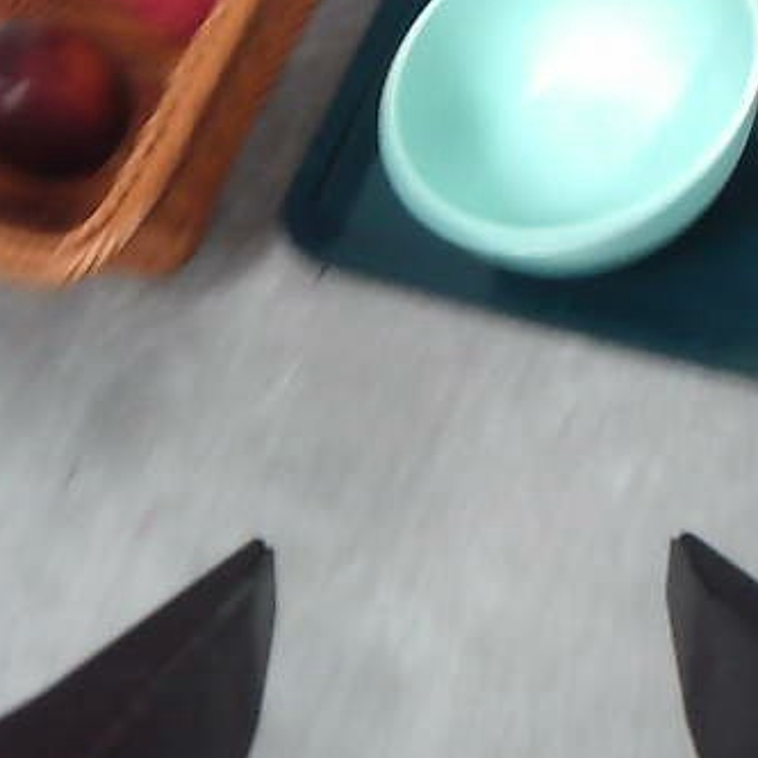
Given the gripper's current pointing direction, how far ahead of the fingertips is the wicker basket seen at <190, 121>? Tell me briefly. About 273 mm, forward only.
Report the horizontal and vertical correction that brings the gripper in line with the plum seen at <46, 99>. Answer in a sentence. Move 172 mm to the left and 6 mm up to align with the plum seen at <46, 99>.
distance from camera to the plum seen at <46, 99>? Tell me briefly. It's 421 mm away.
Does the wicker basket seen at <190, 121> lie left or right of the jaws? Tell me briefly. Looks like left.
in gripper frame, up/down to the wicker basket seen at <190, 121>? Tell me briefly. Go 5 mm up.
